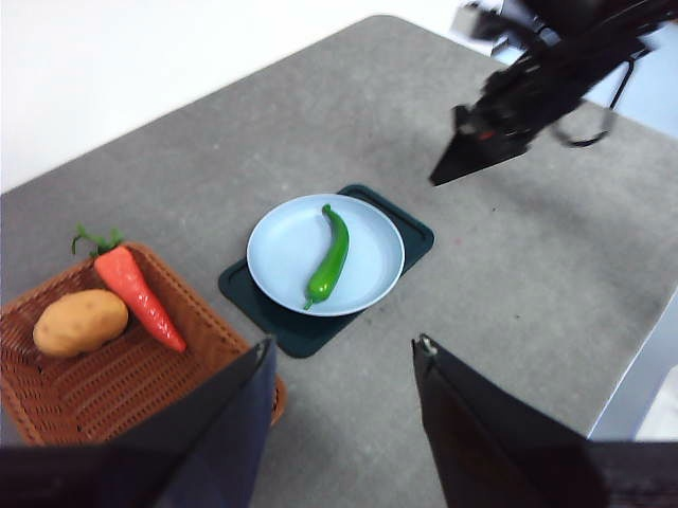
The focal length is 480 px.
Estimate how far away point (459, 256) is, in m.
0.656
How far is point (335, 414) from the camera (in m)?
0.510
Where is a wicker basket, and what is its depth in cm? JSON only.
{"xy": [88, 397], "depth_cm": 49.9}
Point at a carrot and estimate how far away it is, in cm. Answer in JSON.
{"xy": [117, 267], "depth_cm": 53.1}
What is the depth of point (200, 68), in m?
0.851
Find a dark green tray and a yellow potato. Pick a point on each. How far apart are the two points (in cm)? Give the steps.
Dark green tray: pixel (302, 333), depth: about 56.5 cm
Yellow potato: pixel (88, 318), depth: about 50.0 cm
Offset in the image plane: about 21.6 cm
Depth offset = 56.5 - 50.0 = 6.5 cm
Total distance = sqrt(offset in the image plane^2 + depth offset^2) = sqrt(21.6^2 + 6.5^2) = 22.6 cm
